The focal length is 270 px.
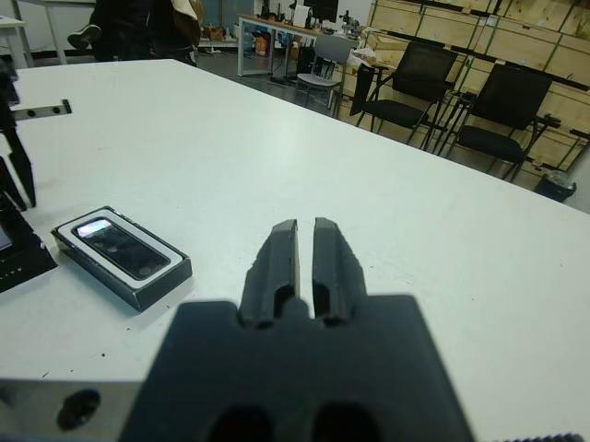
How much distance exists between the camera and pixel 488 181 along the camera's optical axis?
51.1 cm

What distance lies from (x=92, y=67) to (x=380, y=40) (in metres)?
2.881

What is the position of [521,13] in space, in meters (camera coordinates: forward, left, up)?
(2.102, -1.743, 1.796)

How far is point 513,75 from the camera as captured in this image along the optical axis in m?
2.151

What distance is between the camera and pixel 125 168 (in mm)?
348

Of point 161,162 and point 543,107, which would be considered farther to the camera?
point 543,107

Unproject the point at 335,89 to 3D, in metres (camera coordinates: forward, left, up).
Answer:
(2.723, -0.305, 1.463)

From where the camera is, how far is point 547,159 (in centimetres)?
244.4

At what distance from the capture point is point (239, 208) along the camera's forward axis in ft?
1.059

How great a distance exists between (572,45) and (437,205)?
284.4cm

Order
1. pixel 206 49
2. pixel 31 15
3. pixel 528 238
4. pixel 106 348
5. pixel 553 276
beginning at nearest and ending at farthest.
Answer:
1. pixel 106 348
2. pixel 553 276
3. pixel 528 238
4. pixel 31 15
5. pixel 206 49

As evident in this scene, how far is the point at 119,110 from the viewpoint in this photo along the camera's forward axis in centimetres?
48.5

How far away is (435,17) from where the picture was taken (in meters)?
2.431

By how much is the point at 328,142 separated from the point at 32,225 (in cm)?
44.6

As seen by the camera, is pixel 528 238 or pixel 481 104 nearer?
pixel 528 238

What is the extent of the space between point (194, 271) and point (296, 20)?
155.50 inches

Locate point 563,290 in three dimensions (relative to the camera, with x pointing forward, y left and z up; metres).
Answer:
(0.308, -0.298, -0.062)

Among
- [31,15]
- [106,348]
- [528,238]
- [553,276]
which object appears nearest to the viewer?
[106,348]

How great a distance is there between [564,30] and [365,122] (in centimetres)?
164.1

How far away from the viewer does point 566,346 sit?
0.246 metres

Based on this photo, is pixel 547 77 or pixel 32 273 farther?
pixel 547 77

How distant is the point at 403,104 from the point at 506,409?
271.9 cm

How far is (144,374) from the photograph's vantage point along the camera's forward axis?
17.2cm
